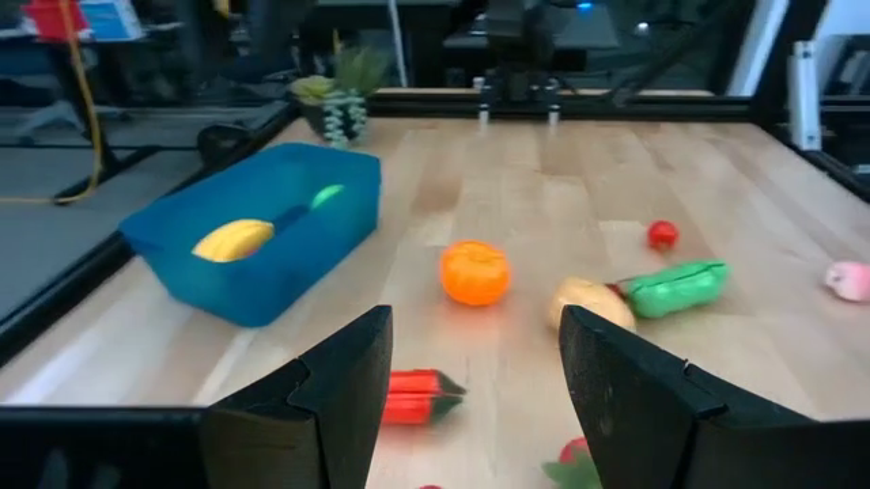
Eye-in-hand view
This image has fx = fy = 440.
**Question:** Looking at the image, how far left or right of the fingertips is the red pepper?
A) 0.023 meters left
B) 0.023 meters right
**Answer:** A) 0.023 meters left

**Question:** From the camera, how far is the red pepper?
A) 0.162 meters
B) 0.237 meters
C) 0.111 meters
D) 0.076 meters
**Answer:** B) 0.237 meters

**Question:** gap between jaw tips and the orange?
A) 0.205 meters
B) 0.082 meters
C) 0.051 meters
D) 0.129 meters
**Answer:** A) 0.205 meters

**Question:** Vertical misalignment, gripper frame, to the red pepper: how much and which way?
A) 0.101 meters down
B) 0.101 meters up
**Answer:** A) 0.101 meters down

